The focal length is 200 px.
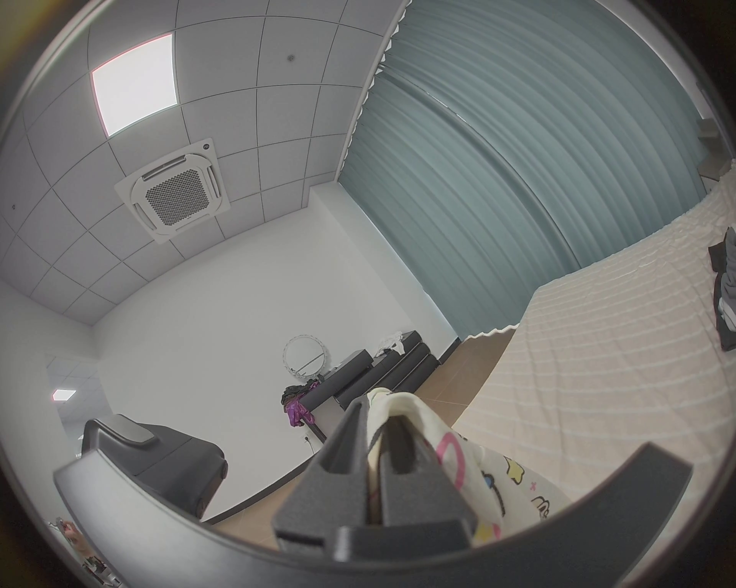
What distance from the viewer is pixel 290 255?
8.273ft

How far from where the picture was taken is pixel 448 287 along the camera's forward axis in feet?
7.335

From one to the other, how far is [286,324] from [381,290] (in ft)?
4.012

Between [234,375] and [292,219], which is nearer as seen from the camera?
[234,375]

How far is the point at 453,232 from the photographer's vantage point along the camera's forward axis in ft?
5.985

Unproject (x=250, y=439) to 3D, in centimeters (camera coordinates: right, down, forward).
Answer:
(-128.6, 158.8, 166.5)

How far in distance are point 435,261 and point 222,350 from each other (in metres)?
2.646

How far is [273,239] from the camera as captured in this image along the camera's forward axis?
8.250 ft

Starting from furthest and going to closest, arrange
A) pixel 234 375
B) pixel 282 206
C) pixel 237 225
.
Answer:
1. pixel 282 206
2. pixel 237 225
3. pixel 234 375

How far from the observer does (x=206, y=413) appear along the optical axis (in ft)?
5.251

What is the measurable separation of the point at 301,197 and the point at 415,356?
264.5cm

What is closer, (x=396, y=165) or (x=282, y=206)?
(x=396, y=165)

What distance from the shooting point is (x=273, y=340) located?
212.0cm

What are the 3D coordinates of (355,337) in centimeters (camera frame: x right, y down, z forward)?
(-14.6, 53.4, 242.5)

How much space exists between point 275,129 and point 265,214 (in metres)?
1.226

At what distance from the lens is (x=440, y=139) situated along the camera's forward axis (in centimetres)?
138.4

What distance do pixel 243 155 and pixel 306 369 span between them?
7.725ft

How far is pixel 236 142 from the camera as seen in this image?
4.292 ft

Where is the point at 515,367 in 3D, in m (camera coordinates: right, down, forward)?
(0.689, 0.342, 0.761)

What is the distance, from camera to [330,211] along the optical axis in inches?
99.64

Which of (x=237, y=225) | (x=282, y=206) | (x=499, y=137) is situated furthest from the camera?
(x=282, y=206)

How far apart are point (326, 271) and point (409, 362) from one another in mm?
1543

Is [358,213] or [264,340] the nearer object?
[264,340]
